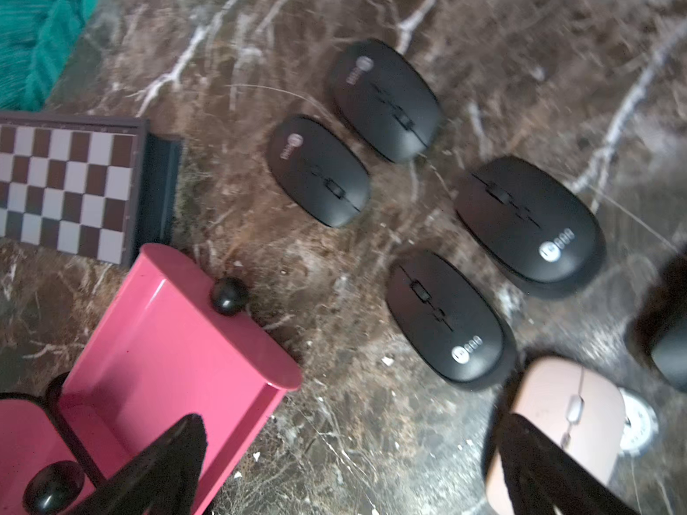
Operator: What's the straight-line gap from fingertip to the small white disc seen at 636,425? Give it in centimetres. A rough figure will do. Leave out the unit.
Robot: 21
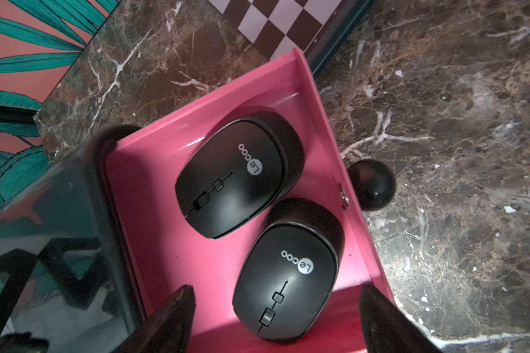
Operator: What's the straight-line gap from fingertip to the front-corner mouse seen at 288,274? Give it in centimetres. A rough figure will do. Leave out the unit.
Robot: 3
